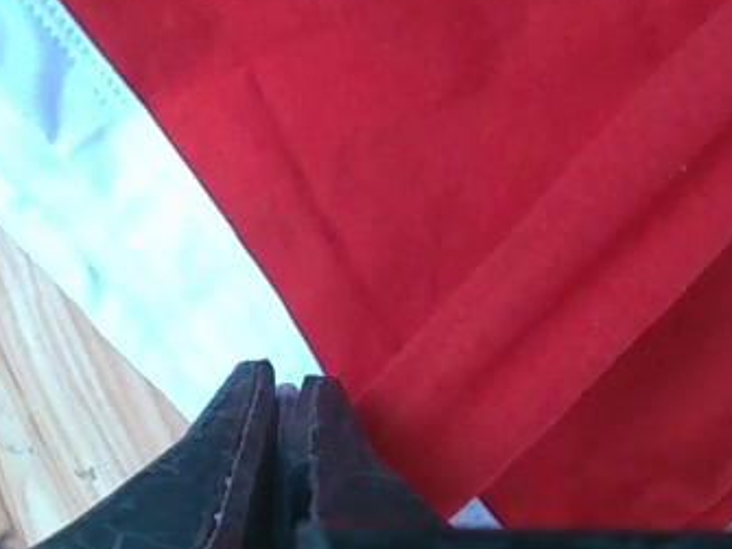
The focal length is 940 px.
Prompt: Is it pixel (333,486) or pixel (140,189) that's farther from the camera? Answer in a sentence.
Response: Between pixel (333,486) and pixel (140,189), the object deeper in the scene is pixel (140,189).

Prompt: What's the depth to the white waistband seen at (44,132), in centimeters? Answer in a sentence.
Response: The white waistband seen at (44,132) lies at roughly 19.0 centimeters from the camera.

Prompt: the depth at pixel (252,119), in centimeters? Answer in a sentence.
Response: From the look of it, pixel (252,119) is 18.9 centimeters from the camera.

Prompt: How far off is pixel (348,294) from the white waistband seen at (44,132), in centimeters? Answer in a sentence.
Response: Measured in 3D, the distance from the white waistband seen at (44,132) to pixel (348,294) is 7.1 centimeters.

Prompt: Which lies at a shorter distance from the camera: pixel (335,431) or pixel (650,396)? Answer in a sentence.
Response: Weighing pixel (335,431) against pixel (650,396) for camera distance, the nearer is pixel (335,431).

